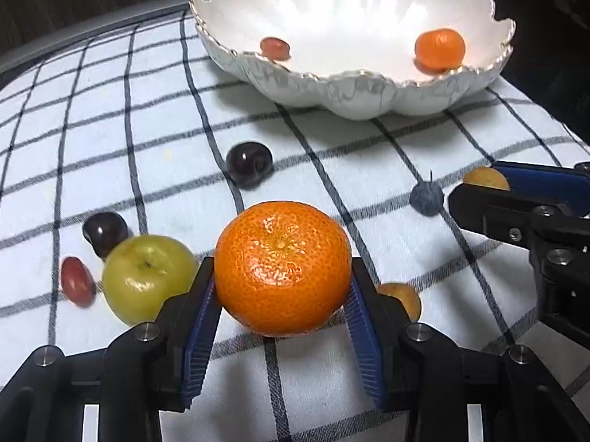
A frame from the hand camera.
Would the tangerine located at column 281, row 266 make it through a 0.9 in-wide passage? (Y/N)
N.
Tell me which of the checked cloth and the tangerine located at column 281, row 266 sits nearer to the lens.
It looks like the tangerine is nearer.
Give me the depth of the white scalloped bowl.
14.6 in or so.
